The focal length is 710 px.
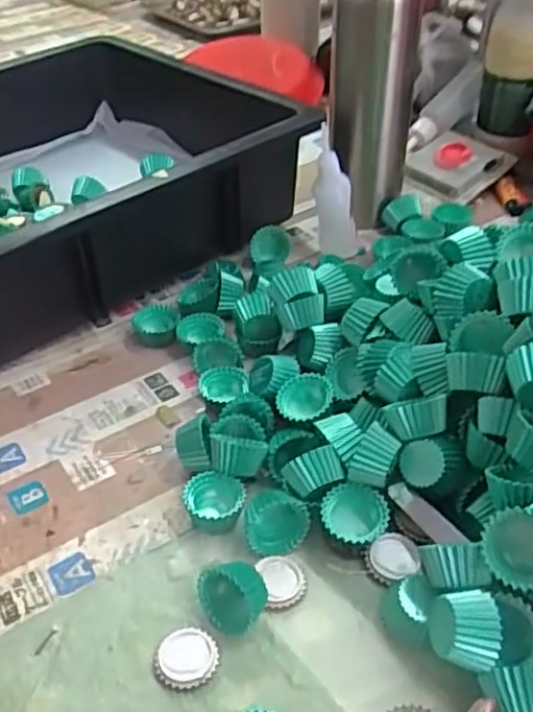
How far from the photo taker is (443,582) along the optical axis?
303 millimetres

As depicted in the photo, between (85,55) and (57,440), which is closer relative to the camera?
(57,440)

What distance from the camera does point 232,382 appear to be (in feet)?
1.45

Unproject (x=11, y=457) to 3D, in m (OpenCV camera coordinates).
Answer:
(-0.150, 0.060, 0.407)

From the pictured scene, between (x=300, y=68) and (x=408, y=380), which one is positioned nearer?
(x=408, y=380)

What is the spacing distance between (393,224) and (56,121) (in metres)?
0.37

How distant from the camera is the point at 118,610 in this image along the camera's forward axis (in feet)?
1.08

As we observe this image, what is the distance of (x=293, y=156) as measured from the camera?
0.55 meters

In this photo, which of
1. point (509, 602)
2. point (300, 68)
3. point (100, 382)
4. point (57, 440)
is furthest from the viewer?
point (300, 68)

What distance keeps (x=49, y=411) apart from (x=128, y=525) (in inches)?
4.26

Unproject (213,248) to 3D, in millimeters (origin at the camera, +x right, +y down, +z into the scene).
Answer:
(-42, -83, 553)

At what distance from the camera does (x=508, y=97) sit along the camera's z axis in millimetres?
659

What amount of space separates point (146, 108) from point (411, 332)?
16.94 inches

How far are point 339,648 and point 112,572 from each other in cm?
11.6

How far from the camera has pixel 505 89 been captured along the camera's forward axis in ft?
2.15

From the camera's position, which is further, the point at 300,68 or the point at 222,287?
the point at 300,68

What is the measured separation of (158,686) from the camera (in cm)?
30.1

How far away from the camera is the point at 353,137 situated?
0.57 m

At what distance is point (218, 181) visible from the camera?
49.8cm

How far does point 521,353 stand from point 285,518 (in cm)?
14.0

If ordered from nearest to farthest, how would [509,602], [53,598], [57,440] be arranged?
[509,602], [53,598], [57,440]

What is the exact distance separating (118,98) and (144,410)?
40.6cm

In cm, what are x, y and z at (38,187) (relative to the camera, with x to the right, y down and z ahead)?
(-19.7, -14.5, 60.5)
